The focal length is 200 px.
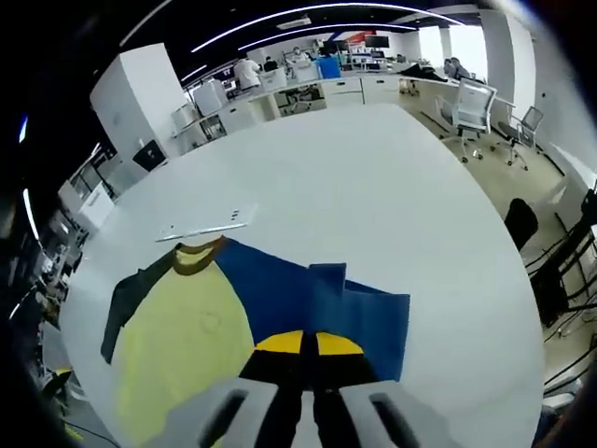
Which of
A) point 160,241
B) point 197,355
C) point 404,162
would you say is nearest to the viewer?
point 197,355

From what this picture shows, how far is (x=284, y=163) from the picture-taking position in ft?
1.436

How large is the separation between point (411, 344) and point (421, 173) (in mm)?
306

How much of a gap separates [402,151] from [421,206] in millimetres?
184

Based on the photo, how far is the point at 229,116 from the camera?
1.705 meters

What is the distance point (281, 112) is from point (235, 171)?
382.0 cm

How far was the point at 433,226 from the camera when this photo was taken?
9.63 inches

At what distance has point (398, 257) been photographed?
231 millimetres

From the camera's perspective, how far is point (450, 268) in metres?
0.201

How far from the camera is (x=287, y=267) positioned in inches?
10.14

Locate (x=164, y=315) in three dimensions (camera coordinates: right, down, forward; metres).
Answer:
(-0.241, 0.127, 0.250)

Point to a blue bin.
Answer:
(328, 67)

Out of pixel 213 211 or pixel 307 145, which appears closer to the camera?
pixel 213 211

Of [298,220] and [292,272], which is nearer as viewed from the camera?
[292,272]

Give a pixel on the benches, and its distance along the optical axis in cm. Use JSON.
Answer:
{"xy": [256, 113], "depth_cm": 182.1}

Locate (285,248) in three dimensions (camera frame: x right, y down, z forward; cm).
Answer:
(-3.0, 1.2, 28.3)

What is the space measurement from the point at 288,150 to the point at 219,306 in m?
0.413

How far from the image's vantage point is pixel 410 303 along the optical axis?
0.631ft

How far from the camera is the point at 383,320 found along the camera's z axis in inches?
6.04
